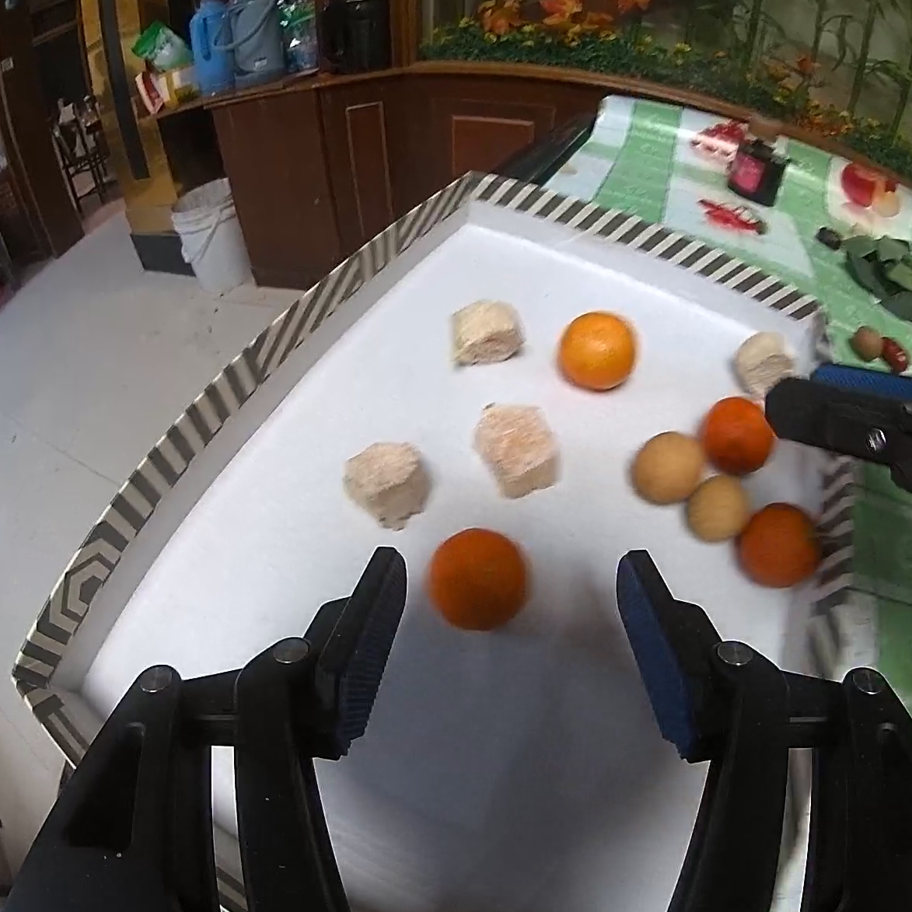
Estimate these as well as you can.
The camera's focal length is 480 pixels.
Must the brighter orange @ <598, 349> go left or right to be in the horizontal centre of the picture?
Left.

Can you tell whether the dark jar is farther from the camera or closer to it than the white tray @ <298, 373>?
Farther.

hey, quick one: if someone slid the dark jar over to the brighter orange @ <598, 349>, would it be getting closer to the camera or farther from it?
Closer.

To reach the brighter orange @ <598, 349>, which vertical direction in the picture must the dark jar travel?
Down.

